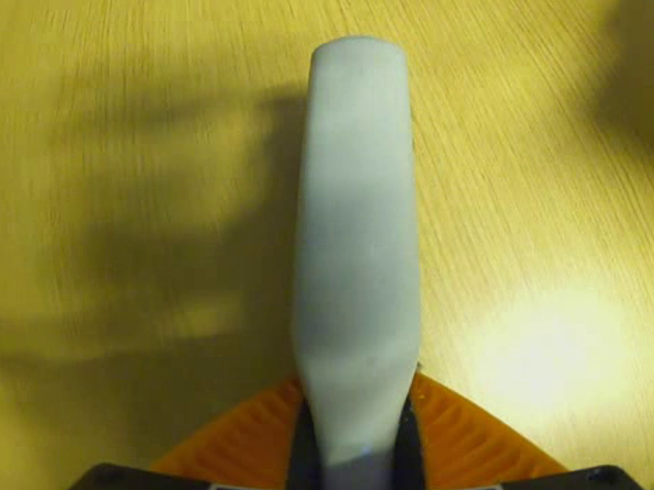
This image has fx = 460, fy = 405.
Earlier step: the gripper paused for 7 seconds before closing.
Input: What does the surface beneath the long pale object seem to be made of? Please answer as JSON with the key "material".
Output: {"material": "wood"}
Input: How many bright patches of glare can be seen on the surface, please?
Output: Just one
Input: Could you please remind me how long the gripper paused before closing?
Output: 7 seconds
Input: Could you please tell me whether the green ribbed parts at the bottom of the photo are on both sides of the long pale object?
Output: They are on both sides, but the ribbed parts are orange rather than green.
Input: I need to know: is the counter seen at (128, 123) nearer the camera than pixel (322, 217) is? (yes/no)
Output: No
